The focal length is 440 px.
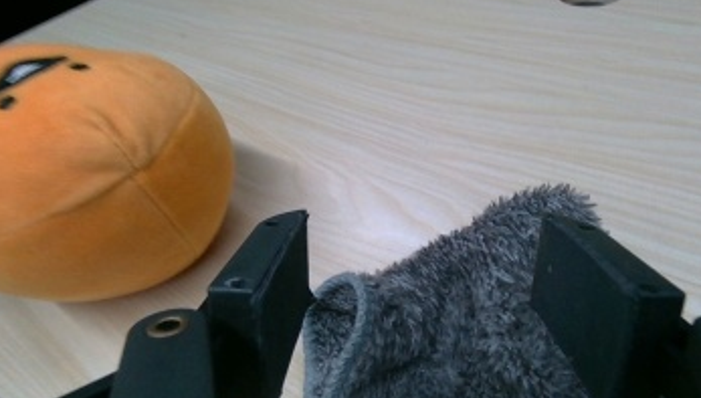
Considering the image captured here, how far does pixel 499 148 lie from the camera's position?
9.49 inches

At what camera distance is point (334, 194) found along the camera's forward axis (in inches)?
9.63

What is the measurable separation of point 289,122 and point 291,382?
0.589ft

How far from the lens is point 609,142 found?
227mm

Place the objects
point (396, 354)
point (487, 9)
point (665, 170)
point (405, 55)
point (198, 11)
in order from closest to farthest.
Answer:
1. point (396, 354)
2. point (665, 170)
3. point (405, 55)
4. point (487, 9)
5. point (198, 11)

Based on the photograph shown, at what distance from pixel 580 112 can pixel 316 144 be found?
15.9 centimetres

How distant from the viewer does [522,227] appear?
15.5 centimetres

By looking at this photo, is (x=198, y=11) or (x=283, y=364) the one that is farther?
(x=198, y=11)

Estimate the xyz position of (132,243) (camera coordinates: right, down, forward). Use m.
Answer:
(-0.084, 0.017, 0.175)

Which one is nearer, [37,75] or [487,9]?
[37,75]

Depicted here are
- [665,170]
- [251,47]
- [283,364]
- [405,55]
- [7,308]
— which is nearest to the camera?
[283,364]

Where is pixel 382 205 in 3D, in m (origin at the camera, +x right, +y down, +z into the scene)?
(0.017, 0.003, 0.232)

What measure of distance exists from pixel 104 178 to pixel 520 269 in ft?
0.487

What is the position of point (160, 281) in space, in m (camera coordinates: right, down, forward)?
(-0.087, 0.038, 0.207)

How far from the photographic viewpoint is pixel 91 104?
0.532 ft

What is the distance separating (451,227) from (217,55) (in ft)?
0.949

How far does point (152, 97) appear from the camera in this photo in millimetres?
173

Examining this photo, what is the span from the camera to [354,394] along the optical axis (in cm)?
14.7

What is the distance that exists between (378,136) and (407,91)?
0.048 meters

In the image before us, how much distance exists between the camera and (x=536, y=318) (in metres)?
0.133

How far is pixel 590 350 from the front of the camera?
0.076m

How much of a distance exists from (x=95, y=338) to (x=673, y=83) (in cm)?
34.0

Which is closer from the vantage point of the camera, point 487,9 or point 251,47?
point 487,9
